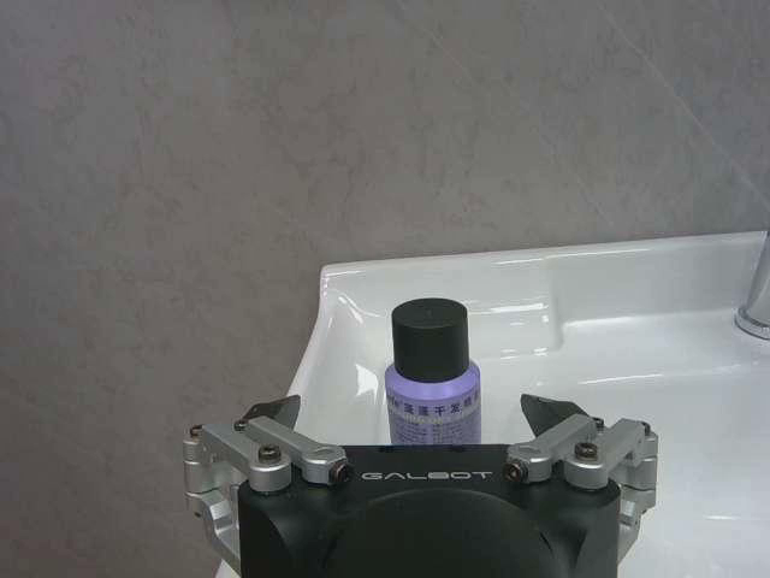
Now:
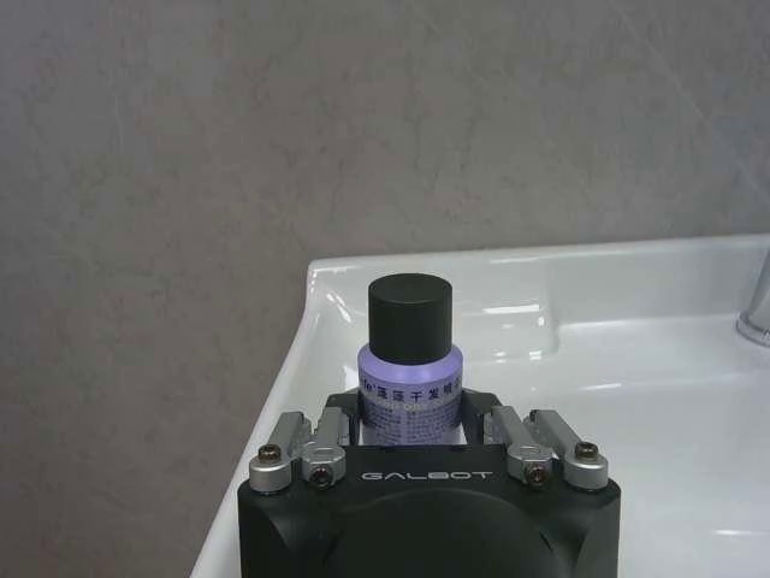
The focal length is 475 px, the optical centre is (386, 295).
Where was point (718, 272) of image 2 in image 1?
[716, 269]
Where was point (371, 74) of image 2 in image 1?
[378, 87]
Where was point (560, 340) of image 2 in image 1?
[563, 336]
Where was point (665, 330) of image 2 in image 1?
[666, 326]
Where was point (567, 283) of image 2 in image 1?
[569, 282]
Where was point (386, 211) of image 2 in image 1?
[395, 217]
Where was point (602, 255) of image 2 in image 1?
[603, 255]
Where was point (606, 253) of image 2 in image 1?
[607, 253]
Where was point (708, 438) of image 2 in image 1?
[707, 428]
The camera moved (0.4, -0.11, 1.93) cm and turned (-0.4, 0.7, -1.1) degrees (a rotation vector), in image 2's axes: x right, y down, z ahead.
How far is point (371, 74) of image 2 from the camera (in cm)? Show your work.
Match in image 1: (378, 87)
Lens distortion: small
With the camera's turn undone = (378, 87) rotated by (0.4, -0.7, 1.1) degrees = (376, 83)
Shift in y = 83 − 74 = 9 px, too small to triangulate
Estimated depth ≈ 38.5 cm
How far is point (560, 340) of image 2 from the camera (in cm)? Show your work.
Match in image 1: (563, 336)
Lens distortion: small
With the camera's turn undone = (563, 336) rotated by (0.4, -0.7, 1.1) degrees = (556, 336)
Shift in x = 556 − 560 = -4 px, too small to triangulate
Estimated depth ≈ 41.1 cm
